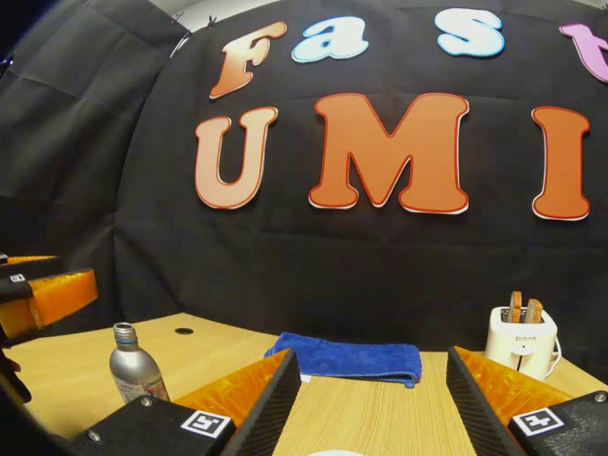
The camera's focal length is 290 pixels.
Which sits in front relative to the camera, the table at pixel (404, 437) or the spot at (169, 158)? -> the table at pixel (404, 437)
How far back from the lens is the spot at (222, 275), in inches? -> ~31.8 in
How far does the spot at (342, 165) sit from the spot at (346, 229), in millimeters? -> ~169 mm
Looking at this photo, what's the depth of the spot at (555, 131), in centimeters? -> ~42.0 cm
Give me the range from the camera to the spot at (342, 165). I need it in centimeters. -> ~64.8 cm
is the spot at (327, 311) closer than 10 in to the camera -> no
